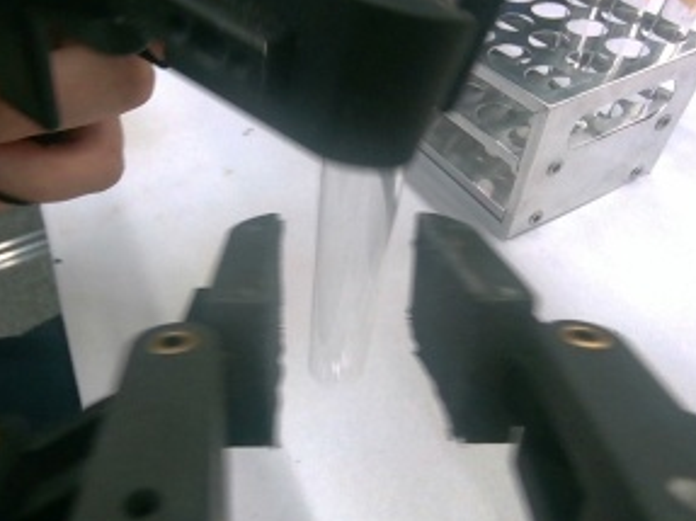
In camera coordinates, the point at (491, 355) has a depth of 7.8 cm.
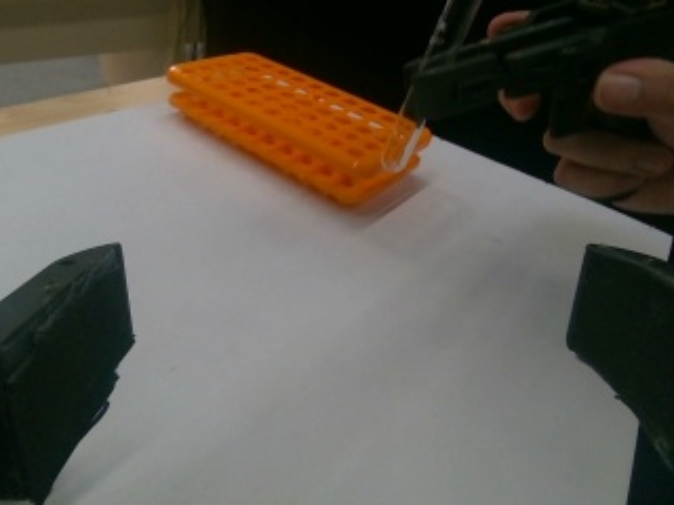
In camera coordinates, the point at (24, 346) has a depth of 5.7 cm.
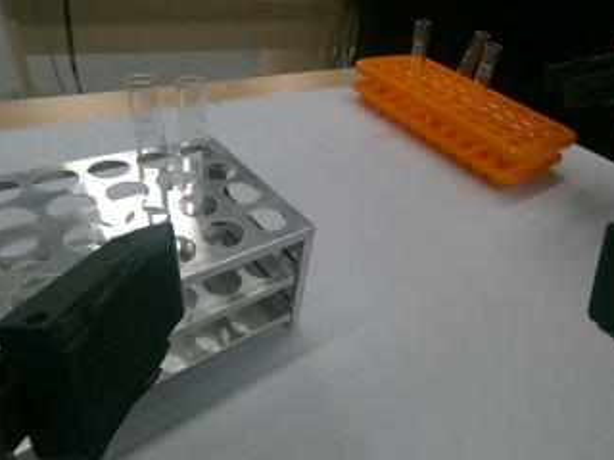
In camera coordinates, the point at (457, 79) has a depth of 50.7 cm.
